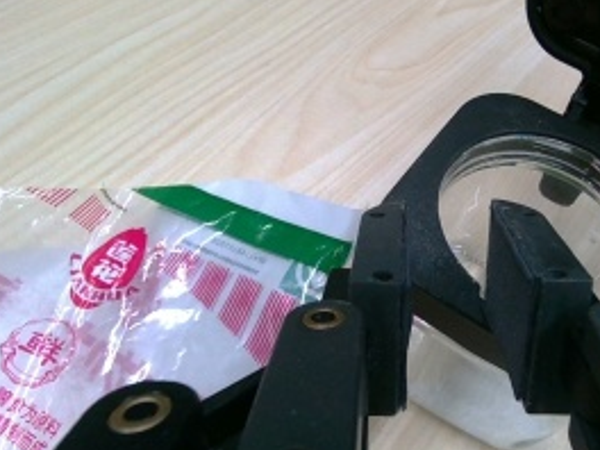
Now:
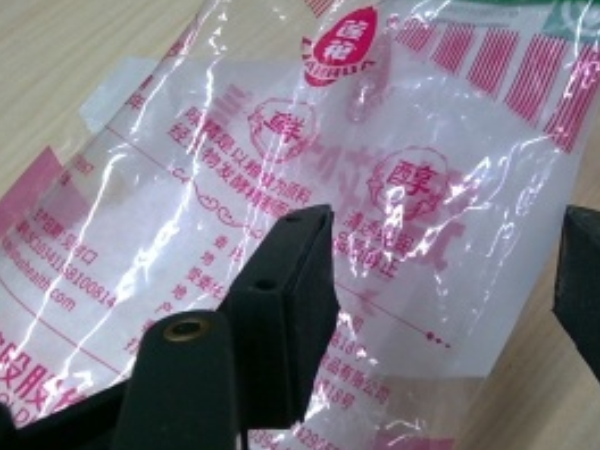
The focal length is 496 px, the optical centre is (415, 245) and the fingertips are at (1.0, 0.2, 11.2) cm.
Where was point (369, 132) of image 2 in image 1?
[126, 362]
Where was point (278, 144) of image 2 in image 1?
[34, 366]
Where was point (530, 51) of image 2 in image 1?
[269, 303]
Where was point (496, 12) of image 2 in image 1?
[249, 254]
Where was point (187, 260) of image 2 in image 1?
out of view
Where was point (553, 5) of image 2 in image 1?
[290, 264]
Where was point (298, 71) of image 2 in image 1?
[64, 283]
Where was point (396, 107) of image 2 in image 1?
[155, 337]
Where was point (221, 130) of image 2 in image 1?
out of view
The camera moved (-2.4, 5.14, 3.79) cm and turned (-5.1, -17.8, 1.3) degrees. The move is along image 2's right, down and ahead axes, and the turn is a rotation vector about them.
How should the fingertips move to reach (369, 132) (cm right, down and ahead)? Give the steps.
Match in image 1: (126, 362)
Lens distortion: small
Without the rotation = (126, 362) rotated by (5.1, 17.8, -1.3) degrees = (310, 309)
Shift in y = 309 - 132 = 177 px
Pixels from centre = 309 - 245 = 64 px
Depth = (focal length * move down - pixels from centre * move ahead) / shift = (496 * 5.14 - 64 * 3.79) / 177 = (2549.44 - 242.56) / 177 = 2306.88 / 177 = 13.0 cm
Right of the camera = (x - centre x) * depth / focal length = (369 - 415) * 13.0 / 496 = -1.2 cm
Down from the camera = (y - centre y) * depth / focal length = (132 - 245) * 13.0 / 496 = -3.0 cm
From the fingertips = (right, down, depth) - fingertips = (-1.2, -3.0, 13.0) - (1.0, 0.2, 11.2) = (-2.2, -3.2, 1.8) cm
Between the fingers? no
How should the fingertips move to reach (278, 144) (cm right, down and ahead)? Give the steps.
Match in image 1: (34, 366)
Lens distortion: small
Without the rotation = (34, 366) rotated by (5.1, 17.8, -1.3) degrees = (243, 310)
Shift in y = 310 - 144 = 166 px
Pixels from centre = 310 - 245 = 65 px
Depth = (focal length * move down - pixels from centre * move ahead) / shift = (496 * 5.14 - 65 * 3.79) / 166 = (2549.44 - 246.35) / 166 = 2303.09 / 166 = 13.9 cm
Right of the camera = (x - centre x) * depth / focal length = (278 - 415) * 13.9 / 496 = -3.8 cm
Down from the camera = (y - centre y) * depth / focal length = (144 - 245) * 13.9 / 496 = -2.8 cm
From the fingertips = (right, down, depth) - fingertips = (-3.8, -2.8, 13.9) - (1.0, 0.2, 11.2) = (-4.8, -3.0, 2.7) cm
Between the fingers? no
